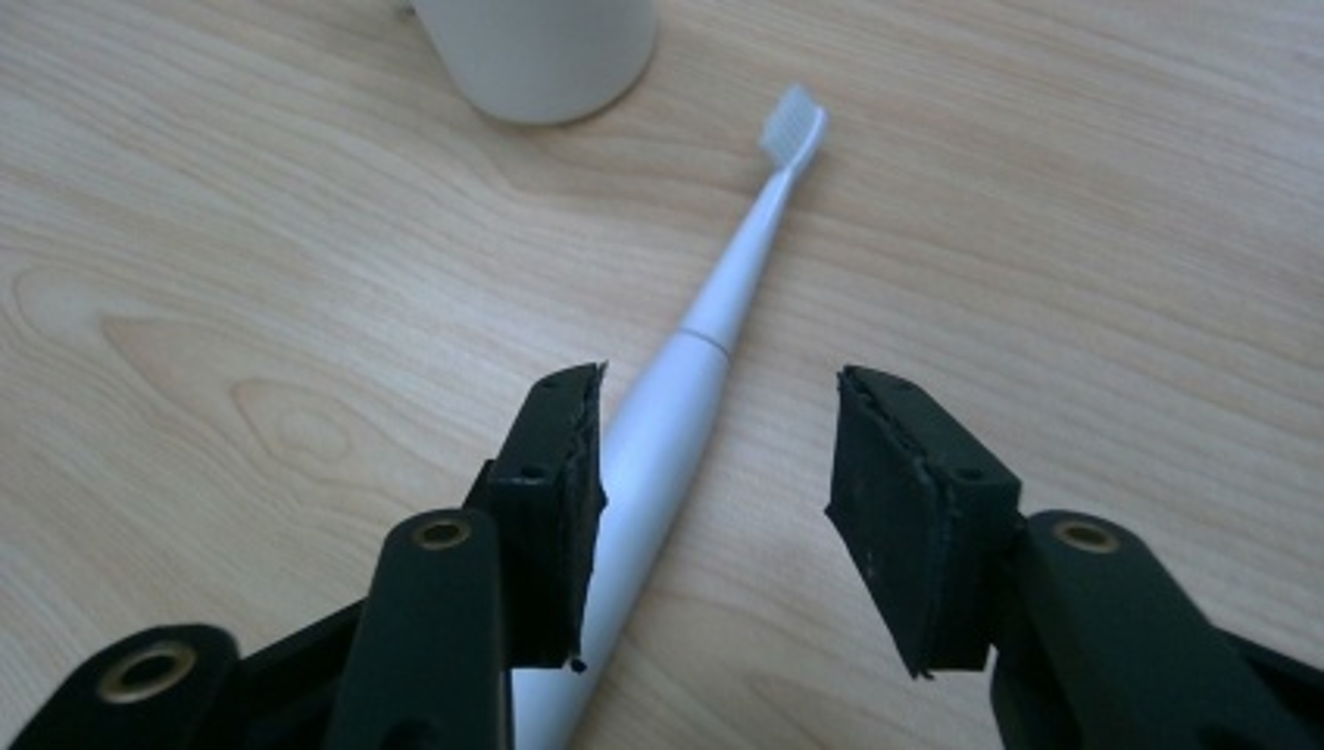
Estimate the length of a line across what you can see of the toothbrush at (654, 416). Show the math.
True span ≈ 2.2 cm
Edges: (623, 404), (707, 436)
Span in the image = √((707 − 623)² + (436 − 404)²) = 90 px
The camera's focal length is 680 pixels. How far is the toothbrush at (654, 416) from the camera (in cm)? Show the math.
Depth = focal length × true span ÷ span in the image = 680 × 2.2 ÷ 90 = 16.6 cm
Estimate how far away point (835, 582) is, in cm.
15.9
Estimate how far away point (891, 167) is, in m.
0.199
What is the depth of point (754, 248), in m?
0.185
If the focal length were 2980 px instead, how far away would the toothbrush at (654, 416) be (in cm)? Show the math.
Depth = focal length × true span ÷ span in the image = 2980 × 2.2 ÷ 90 = 72.8 cm
